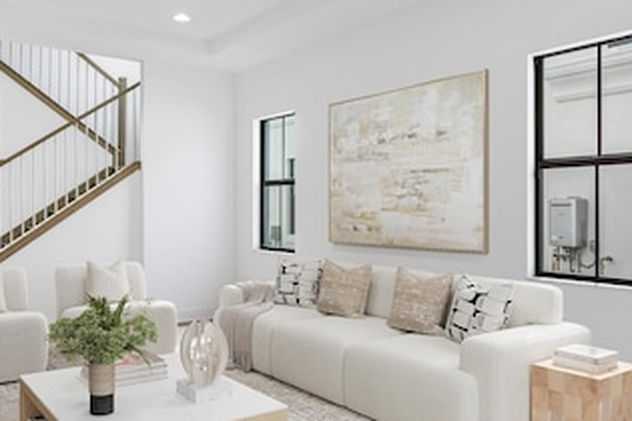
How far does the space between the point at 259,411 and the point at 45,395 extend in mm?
1013

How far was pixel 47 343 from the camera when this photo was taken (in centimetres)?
470

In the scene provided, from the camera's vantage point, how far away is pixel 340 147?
564 centimetres

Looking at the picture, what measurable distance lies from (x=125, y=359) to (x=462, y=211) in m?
2.50

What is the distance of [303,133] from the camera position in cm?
615

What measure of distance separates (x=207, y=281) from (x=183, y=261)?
37 cm

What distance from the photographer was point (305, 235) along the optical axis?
20.3ft

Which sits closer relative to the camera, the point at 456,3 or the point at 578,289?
the point at 578,289

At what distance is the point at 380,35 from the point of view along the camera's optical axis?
5.25m

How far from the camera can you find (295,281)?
193 inches

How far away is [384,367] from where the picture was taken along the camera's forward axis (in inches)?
138

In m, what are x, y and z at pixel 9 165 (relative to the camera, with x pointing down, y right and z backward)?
(-0.49, -3.32, -6.92)

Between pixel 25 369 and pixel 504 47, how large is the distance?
158 inches

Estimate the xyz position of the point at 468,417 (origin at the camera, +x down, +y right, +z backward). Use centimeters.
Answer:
(101, 75, -308)

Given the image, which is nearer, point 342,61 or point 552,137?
point 552,137

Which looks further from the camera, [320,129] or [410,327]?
[320,129]

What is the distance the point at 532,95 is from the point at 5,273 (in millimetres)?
4092

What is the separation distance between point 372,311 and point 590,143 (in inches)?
73.1

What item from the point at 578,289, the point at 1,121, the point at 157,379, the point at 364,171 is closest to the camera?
the point at 157,379

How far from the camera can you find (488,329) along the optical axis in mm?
3424

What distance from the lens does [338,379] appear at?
3.83 meters

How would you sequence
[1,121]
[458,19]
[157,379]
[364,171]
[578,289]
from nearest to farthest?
[157,379], [578,289], [458,19], [364,171], [1,121]

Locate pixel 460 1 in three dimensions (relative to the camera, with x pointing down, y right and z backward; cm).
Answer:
(-151, 105, -454)
